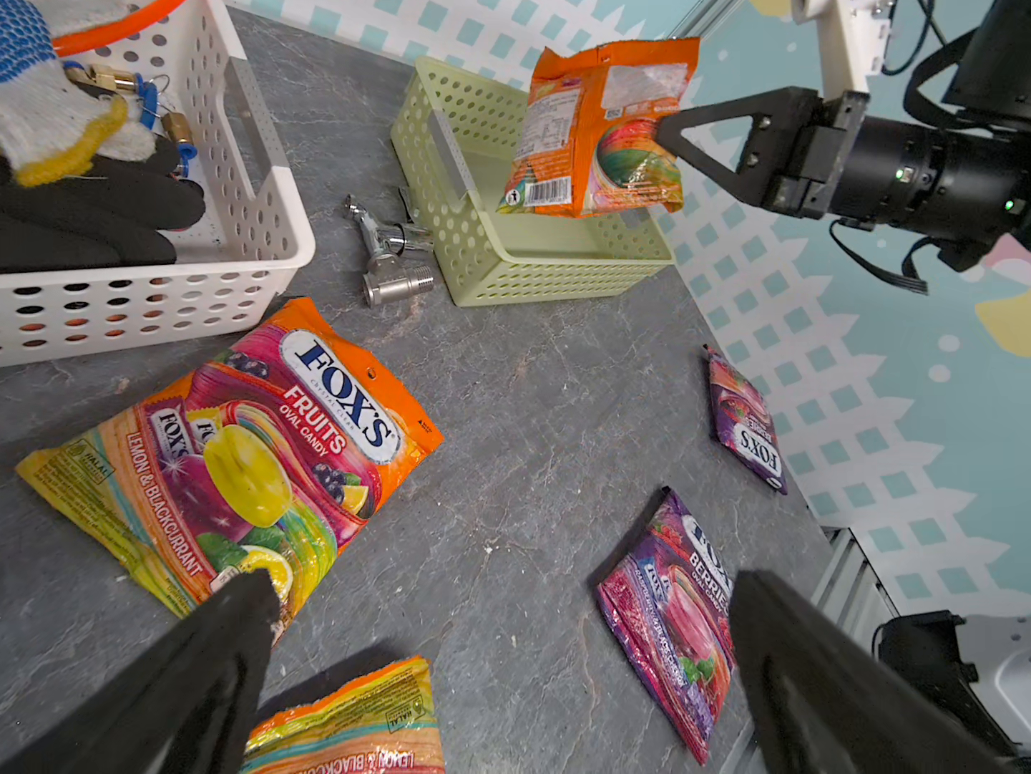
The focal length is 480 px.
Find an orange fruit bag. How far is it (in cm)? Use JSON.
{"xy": [596, 130], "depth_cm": 34.9}
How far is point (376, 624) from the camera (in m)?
0.277
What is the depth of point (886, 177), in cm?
28.1
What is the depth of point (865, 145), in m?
0.280
